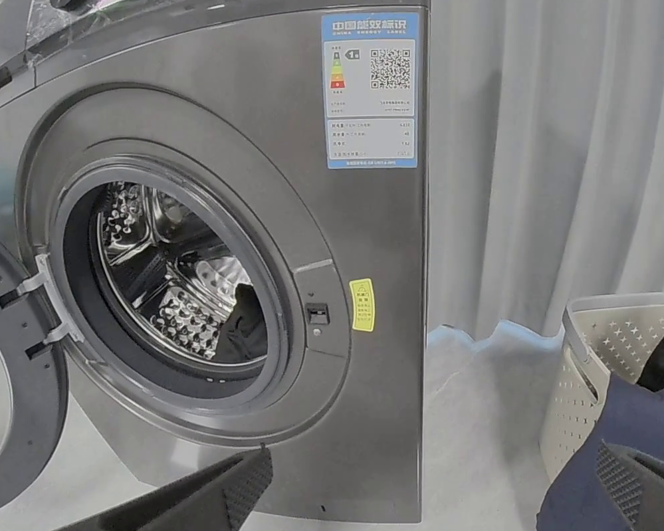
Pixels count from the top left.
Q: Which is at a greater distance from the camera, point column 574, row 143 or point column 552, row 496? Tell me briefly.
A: point column 574, row 143
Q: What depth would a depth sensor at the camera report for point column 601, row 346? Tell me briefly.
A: Around 49.7 cm.
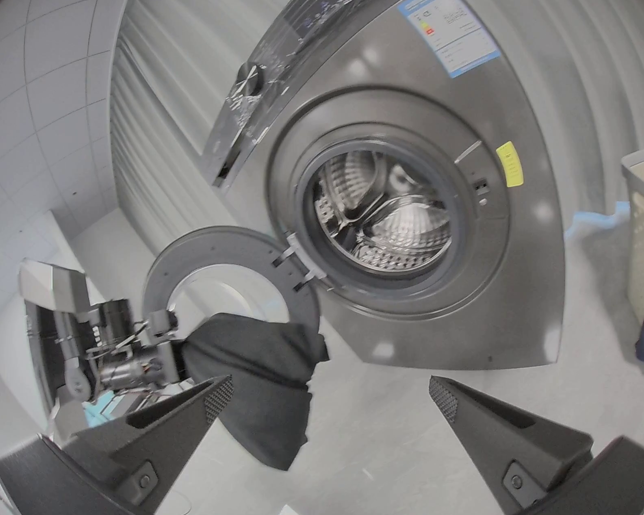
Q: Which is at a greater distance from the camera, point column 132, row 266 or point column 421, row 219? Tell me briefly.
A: point column 132, row 266
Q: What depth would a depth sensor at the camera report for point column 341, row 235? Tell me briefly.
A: Around 69.0 cm.
